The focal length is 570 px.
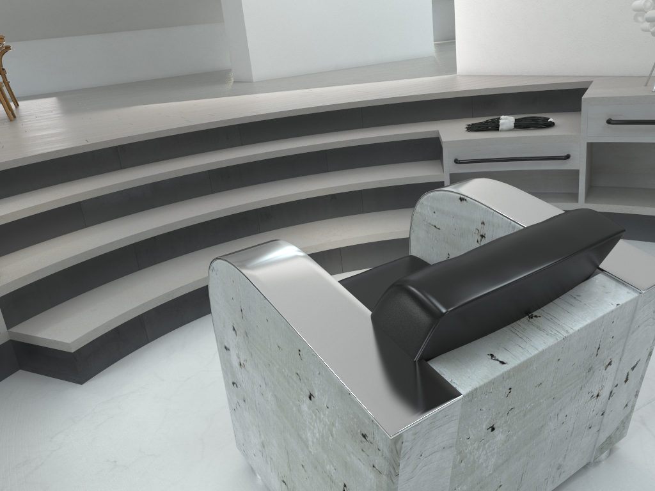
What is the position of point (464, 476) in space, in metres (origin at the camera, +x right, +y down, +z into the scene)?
(0.25, 0.45, 1.03)

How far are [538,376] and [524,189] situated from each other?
2.22m

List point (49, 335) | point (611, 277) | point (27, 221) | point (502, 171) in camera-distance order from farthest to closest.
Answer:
point (502, 171)
point (27, 221)
point (49, 335)
point (611, 277)

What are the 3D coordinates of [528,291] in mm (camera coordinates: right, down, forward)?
(352, 111, 993)

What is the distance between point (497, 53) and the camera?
4.09m

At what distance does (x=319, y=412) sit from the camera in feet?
3.37

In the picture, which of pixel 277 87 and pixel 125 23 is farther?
pixel 125 23

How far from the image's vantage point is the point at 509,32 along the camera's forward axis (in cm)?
395

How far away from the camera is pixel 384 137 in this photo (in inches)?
129

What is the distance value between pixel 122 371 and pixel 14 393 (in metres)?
0.38

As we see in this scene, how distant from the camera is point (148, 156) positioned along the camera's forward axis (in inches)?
128

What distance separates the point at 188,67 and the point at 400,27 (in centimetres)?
533

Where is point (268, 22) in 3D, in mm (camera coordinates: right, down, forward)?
(-685, -2383, 6563)

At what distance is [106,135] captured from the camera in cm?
331

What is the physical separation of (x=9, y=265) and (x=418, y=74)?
374 cm

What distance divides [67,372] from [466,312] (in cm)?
170

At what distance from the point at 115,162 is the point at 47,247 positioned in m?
0.78

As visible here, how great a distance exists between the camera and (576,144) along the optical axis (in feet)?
9.01

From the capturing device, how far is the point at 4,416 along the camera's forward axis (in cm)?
192

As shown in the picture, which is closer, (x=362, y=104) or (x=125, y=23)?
(x=362, y=104)

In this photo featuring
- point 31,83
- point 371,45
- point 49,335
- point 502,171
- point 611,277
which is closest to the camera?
point 611,277

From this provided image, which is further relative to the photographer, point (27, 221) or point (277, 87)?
point (277, 87)

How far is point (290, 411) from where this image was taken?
1151 millimetres
